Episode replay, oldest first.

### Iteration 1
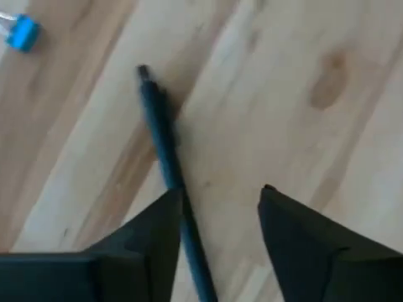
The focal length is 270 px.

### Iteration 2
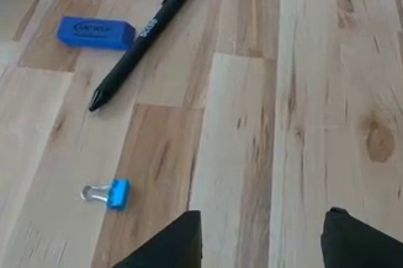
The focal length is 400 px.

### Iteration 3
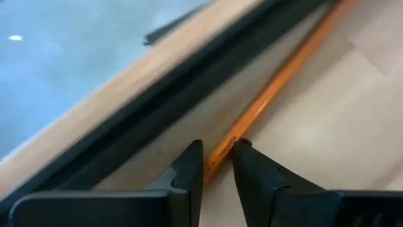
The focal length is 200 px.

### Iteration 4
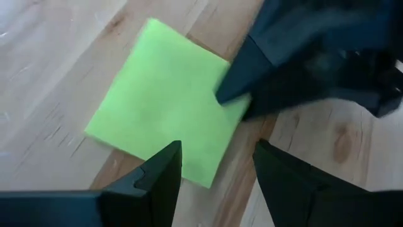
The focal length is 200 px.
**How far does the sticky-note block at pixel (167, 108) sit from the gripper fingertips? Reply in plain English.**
From the end effector fingertips to the sticky-note block at pixel (167, 108) it is 4.1cm.

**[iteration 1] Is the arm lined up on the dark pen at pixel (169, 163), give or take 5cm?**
Yes

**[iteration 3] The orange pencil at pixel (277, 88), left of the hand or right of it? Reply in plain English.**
To line up with the orange pencil at pixel (277, 88), the gripper must shift right.

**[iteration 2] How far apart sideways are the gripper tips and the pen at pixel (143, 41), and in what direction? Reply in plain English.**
Seen from the wrist camera, the pen at pixel (143, 41) is offset from the fingertips by 6.9cm to the left.

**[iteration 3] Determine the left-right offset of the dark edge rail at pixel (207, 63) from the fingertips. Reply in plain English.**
Taken left-right from the claw, the dark edge rail at pixel (207, 63) is located 0.8cm to the left.

